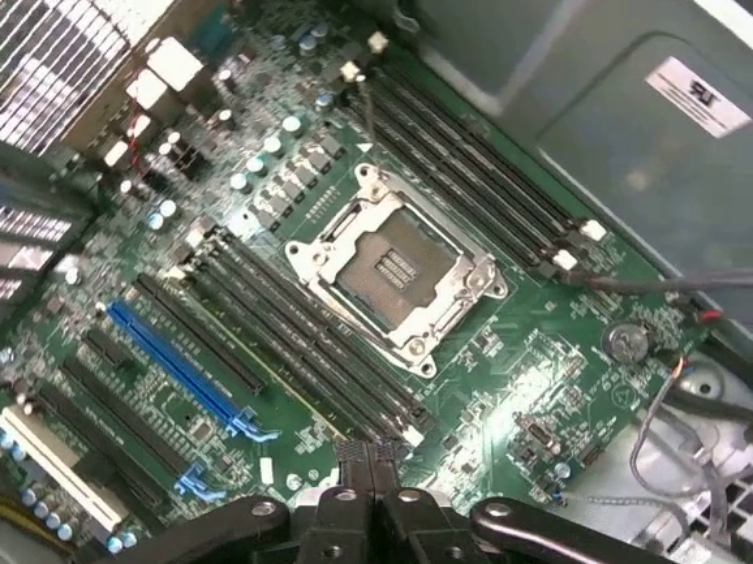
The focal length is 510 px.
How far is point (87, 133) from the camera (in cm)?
26.0
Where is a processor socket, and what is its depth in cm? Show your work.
Location: (390, 266)
Edge pixels: (335, 216), (457, 322)
Span in pixels = √((457 − 335)² + (322 − 216)²) = 162 px
True span ≈ 8.5 cm
Distance = focal length × true span ÷ span in pixels = 510 × 8.5 ÷ 162 = 26.8 cm
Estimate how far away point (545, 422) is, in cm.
26.8
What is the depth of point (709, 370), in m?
0.279
